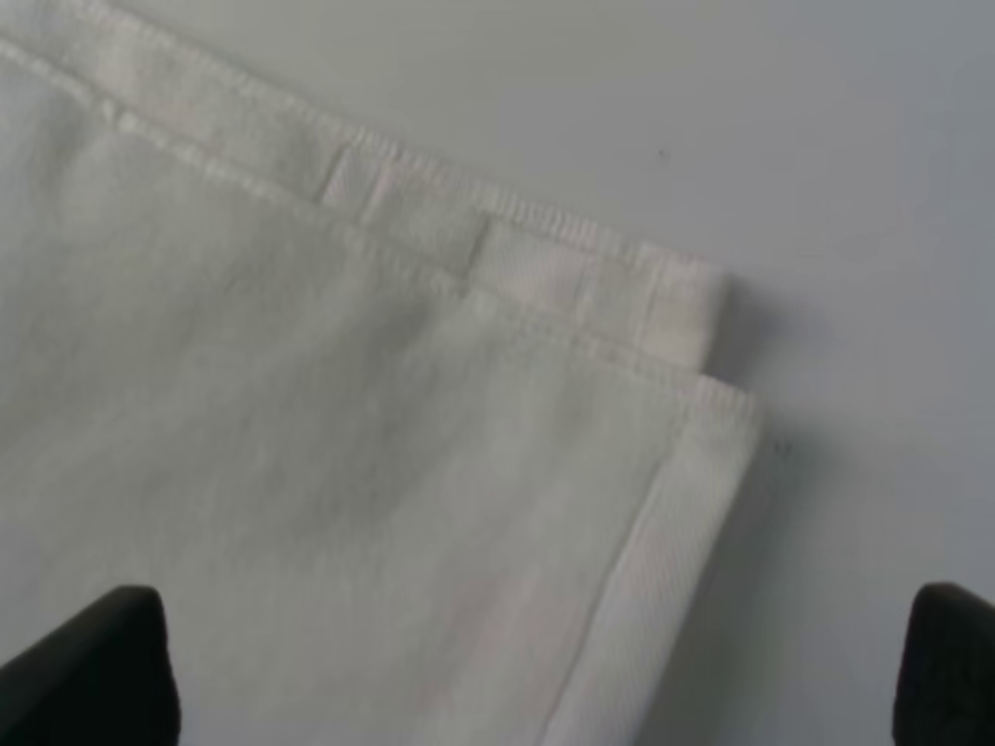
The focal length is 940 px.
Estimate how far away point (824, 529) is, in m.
0.25
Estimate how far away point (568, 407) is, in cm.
25.0
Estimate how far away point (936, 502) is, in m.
0.25
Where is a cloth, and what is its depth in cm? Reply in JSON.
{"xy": [638, 294], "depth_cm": 25.9}
